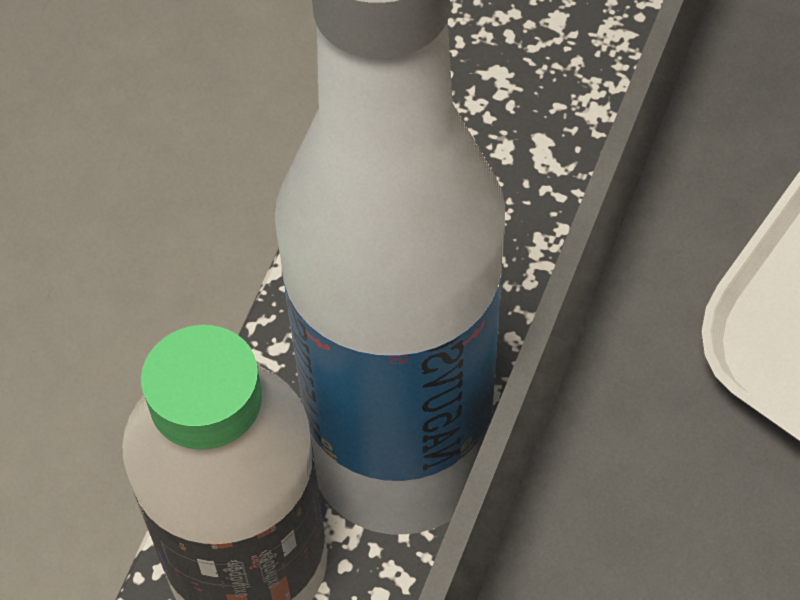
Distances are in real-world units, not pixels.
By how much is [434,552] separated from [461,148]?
173mm

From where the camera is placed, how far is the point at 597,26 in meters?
0.616

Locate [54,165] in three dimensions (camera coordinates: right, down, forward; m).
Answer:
(-0.390, -0.152, 1.729)

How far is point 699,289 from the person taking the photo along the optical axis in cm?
54.4

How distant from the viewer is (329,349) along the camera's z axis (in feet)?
1.342

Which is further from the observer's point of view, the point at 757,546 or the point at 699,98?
the point at 699,98

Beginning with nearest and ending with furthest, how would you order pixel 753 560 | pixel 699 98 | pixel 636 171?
pixel 753 560
pixel 636 171
pixel 699 98

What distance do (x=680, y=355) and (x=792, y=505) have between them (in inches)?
2.55

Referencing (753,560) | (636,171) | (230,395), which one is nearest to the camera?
(230,395)

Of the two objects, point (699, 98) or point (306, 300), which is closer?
point (306, 300)

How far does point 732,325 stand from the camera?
525 mm

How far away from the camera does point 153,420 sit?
399 millimetres

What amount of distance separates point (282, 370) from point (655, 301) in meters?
0.134

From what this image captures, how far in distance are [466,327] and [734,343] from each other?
0.153 metres

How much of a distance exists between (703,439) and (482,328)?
0.132m

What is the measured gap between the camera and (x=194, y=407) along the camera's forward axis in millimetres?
390

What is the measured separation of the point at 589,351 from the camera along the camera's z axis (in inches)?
20.90

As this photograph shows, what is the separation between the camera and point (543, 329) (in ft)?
1.483

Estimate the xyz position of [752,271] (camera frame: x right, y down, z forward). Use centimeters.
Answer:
(12.0, -1.0, 52.3)

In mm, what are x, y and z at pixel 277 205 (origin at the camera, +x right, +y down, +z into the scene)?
(-32, -25, 398)

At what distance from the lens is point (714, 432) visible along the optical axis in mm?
513

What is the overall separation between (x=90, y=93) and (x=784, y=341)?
4.547ft
